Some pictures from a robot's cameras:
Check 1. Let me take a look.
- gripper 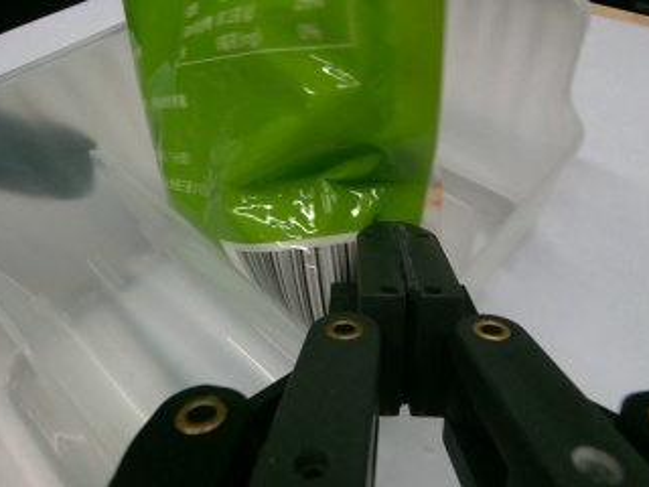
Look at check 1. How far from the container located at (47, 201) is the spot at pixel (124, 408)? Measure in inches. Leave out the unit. 3
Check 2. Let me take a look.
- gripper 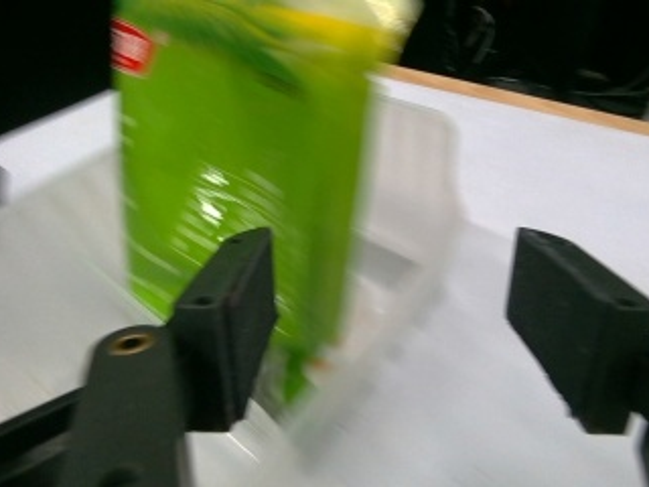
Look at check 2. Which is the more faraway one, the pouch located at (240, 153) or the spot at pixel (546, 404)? spot at pixel (546, 404)
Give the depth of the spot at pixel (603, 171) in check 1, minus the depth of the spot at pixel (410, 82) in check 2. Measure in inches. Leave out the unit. -9
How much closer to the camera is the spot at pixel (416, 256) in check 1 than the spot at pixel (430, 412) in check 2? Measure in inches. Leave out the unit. 4
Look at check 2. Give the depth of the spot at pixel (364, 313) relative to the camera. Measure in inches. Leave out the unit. 9
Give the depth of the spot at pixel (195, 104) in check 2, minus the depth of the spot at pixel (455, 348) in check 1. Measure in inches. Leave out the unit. 3
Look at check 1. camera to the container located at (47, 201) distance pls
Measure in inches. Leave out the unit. 6
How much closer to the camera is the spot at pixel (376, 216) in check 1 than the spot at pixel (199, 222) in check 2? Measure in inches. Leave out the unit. 2
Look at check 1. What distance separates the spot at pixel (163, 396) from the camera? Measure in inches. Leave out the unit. 7
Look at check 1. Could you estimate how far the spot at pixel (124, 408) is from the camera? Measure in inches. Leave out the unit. 7
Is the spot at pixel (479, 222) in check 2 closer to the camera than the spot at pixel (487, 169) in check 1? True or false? false
